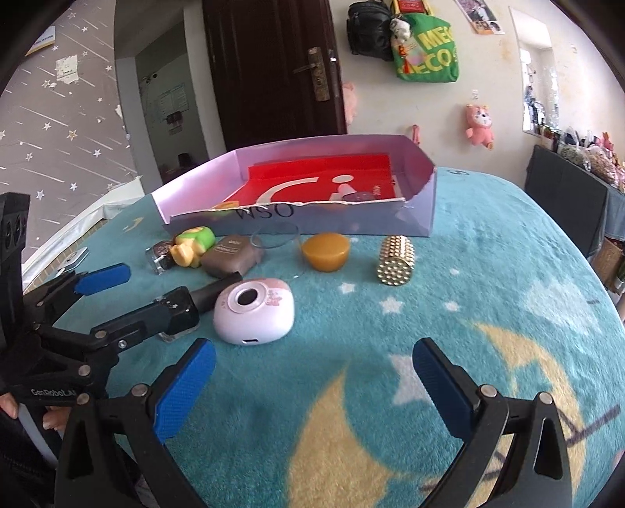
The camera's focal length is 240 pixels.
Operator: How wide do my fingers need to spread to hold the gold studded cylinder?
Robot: Approximately 2.4 centimetres
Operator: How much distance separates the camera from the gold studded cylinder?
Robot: Approximately 15.1 centimetres
